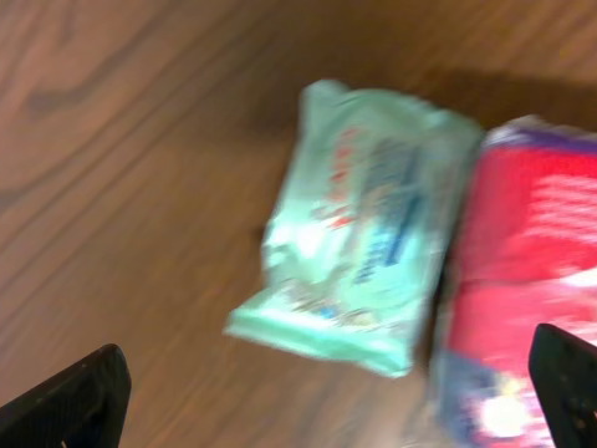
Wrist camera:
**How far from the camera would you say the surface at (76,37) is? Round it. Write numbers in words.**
twenty-four centimetres

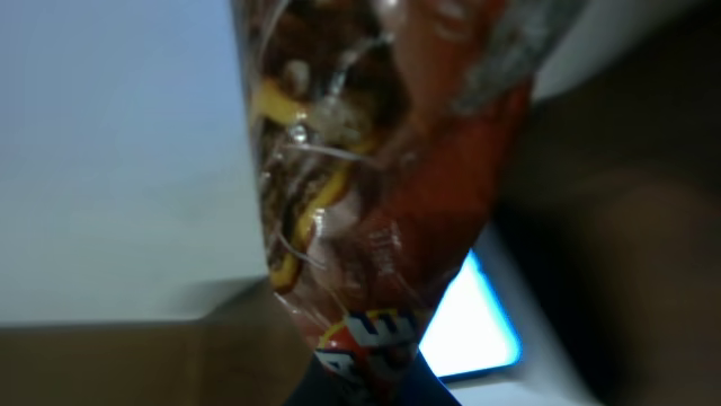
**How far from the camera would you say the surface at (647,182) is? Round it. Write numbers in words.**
sixteen centimetres

